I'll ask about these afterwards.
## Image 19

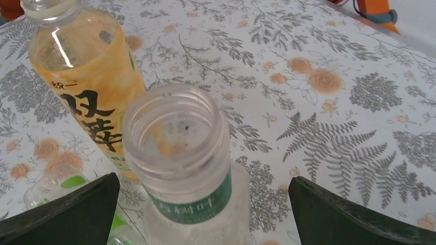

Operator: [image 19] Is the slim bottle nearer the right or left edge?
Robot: Left
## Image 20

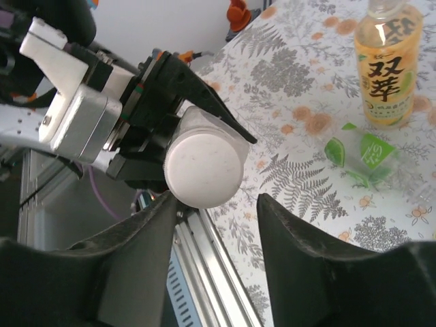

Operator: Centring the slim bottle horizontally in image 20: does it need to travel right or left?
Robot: Left
